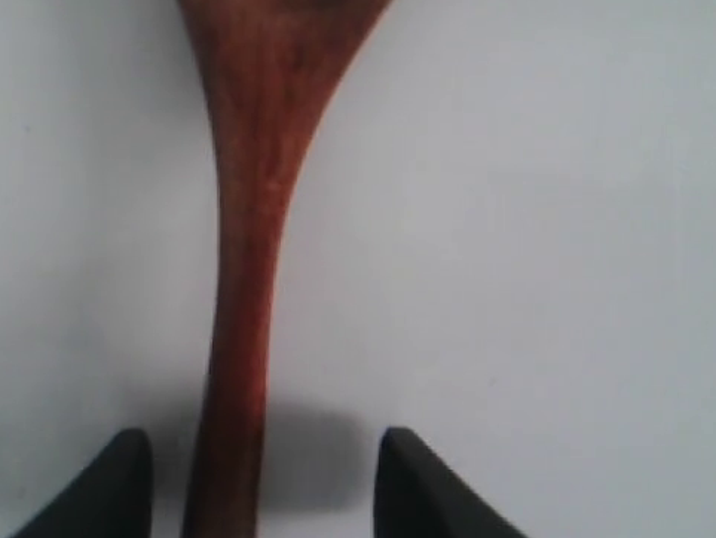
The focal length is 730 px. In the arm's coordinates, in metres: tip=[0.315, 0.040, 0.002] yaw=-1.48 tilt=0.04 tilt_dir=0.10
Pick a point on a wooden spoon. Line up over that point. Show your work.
Wooden spoon: pixel (278, 36)
Going straight down, the gripper lands at: (268, 490)
Gap right in the picture ≈ -0.001 m
Gap up in the picture ≈ 0.070 m
Picture right, in the arm's axes = (cos(yaw), sin(yaw)) = (cos(-1.48), sin(-1.48)) = (0.091, -0.996)
Picture up, in the arm's axes = (-sin(yaw), cos(yaw)) = (0.996, 0.091)
Move = gap right · picture right + gap up · picture up = -0.001 · (0.091, -0.996) + 0.070 · (0.996, 0.091) = (0.070, 0.007) m
Target = tip + move = (0.315, 0.040) + (0.070, 0.007) = (0.385, 0.047) m
Length of the move = √(0.070² + 0.007²) = 0.070 m
Already lined up (within 0.02 m)? 0.070 ≥ 0.02, so no
